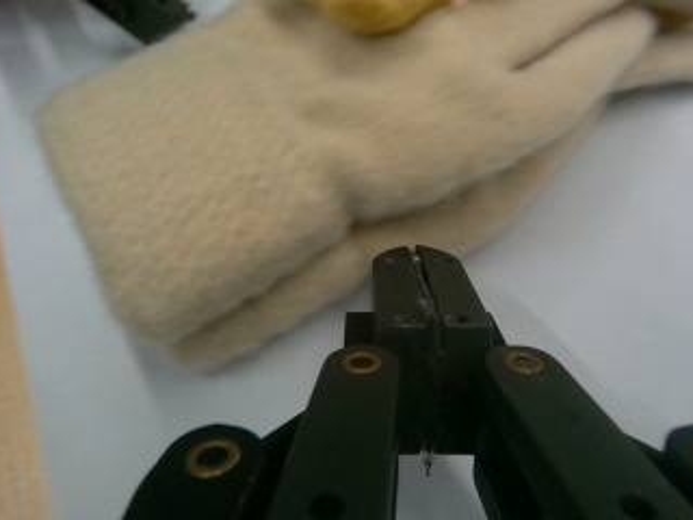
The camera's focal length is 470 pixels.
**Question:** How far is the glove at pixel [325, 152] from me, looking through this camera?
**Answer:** 11.4 centimetres

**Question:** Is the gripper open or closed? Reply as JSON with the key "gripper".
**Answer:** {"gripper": "closed"}

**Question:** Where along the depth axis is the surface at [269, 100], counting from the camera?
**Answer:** 12.0 centimetres

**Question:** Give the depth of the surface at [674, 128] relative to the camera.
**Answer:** 14.6 centimetres

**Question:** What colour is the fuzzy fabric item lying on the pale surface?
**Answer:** Beige

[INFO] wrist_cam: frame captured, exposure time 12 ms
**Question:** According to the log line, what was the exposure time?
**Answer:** 12 ms

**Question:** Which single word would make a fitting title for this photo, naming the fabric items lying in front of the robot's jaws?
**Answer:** Gloves

